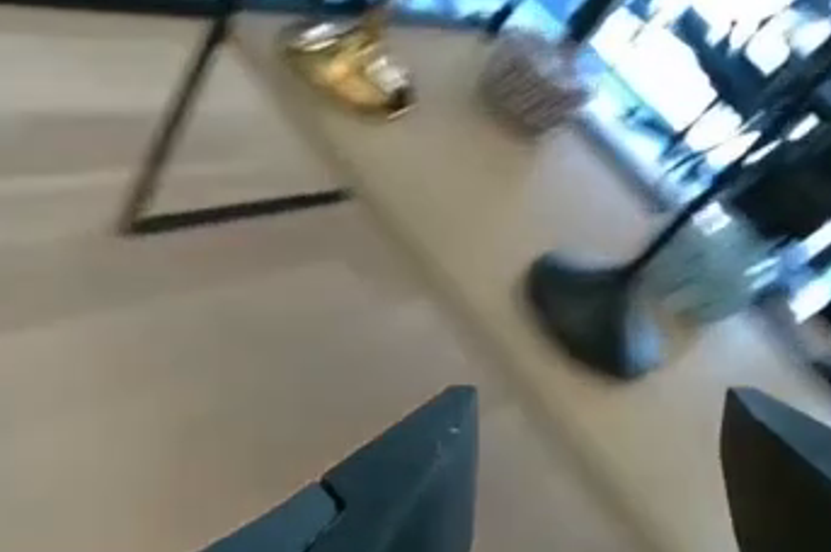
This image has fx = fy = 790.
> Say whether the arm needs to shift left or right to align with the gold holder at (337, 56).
Looks like left.
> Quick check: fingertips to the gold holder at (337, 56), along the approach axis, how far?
Roughly 27.1 centimeters.
